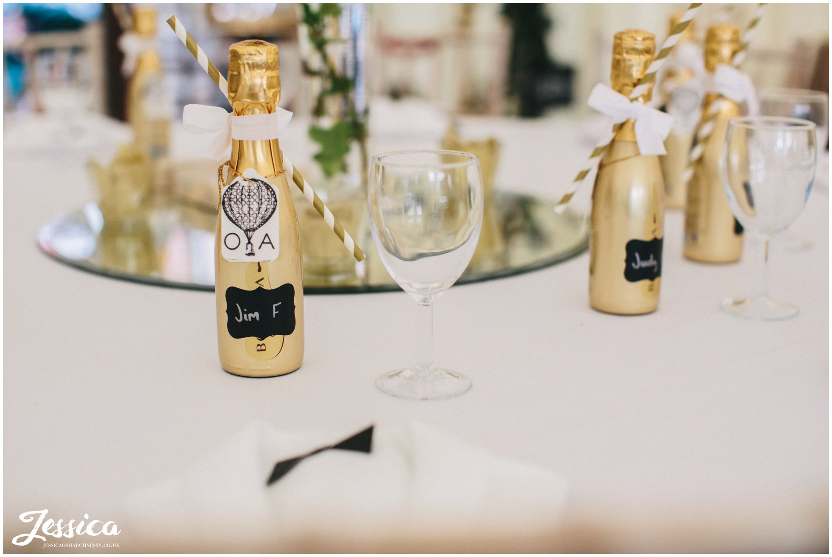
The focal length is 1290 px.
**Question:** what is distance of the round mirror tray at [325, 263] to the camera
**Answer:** 40.4 inches

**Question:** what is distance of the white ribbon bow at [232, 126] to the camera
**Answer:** 29.6 inches

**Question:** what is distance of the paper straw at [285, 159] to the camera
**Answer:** 30.2 inches

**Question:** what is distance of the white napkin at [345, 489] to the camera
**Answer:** 25.6 inches

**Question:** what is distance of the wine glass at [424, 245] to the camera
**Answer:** 28.9 inches

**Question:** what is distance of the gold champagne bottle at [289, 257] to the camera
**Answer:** 30.3 inches

